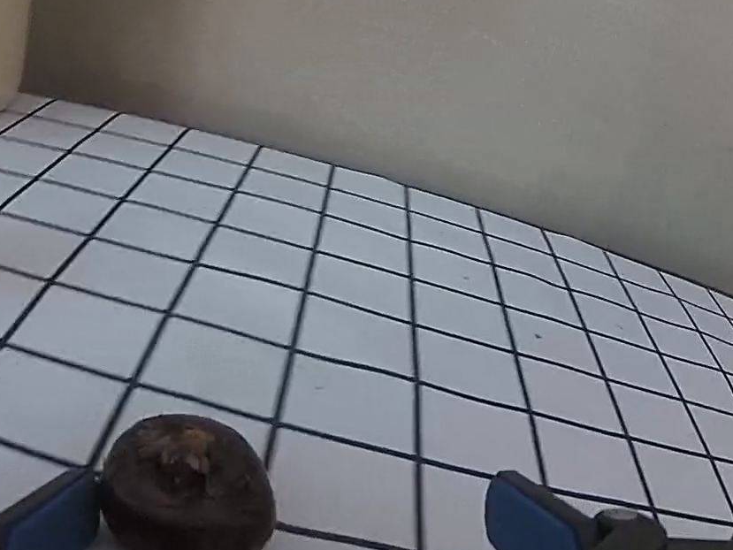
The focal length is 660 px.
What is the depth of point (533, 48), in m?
0.383
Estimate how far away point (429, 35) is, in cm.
38.9
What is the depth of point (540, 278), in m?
0.349
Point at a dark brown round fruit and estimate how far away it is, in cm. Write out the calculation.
Pixel: (187, 492)
Endpoints: (99, 492), (273, 492)
Size in pixels = 273 − 99 = 174 px
Actual size ≈ 3.7 cm
Distance from the camera = focal length × actual size ÷ size in pixels = 660 × 3.7 ÷ 174 = 14.0 cm
